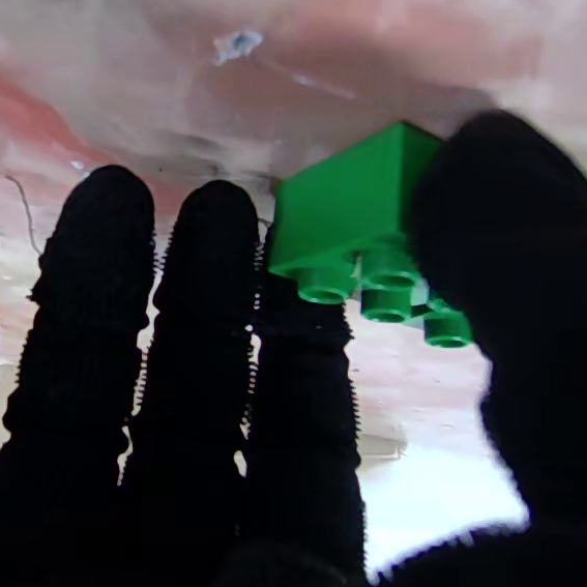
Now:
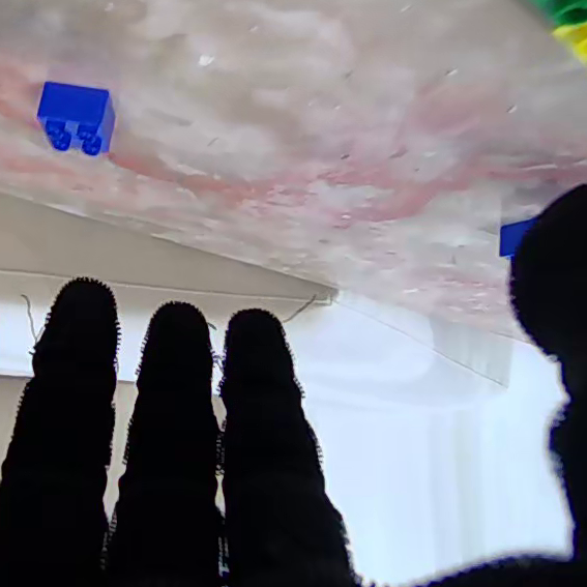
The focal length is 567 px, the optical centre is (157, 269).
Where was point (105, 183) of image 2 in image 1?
hidden
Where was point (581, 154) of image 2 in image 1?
out of view
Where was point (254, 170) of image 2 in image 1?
hidden
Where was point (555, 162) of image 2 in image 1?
out of view
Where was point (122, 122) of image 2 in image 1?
hidden
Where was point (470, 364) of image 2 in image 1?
hidden
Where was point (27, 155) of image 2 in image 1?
hidden
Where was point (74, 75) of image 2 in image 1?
hidden
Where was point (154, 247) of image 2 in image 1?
hidden
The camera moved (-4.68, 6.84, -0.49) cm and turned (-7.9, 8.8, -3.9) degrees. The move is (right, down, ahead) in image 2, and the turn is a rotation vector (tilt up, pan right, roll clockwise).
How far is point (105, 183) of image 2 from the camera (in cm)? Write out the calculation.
Match in image 1: hidden, so can't triangulate
Estimated depth ≈ 39.3 cm
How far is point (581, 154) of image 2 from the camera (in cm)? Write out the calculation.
Match in image 1: out of view, so can't triangulate
Estimated depth ≈ 24.9 cm
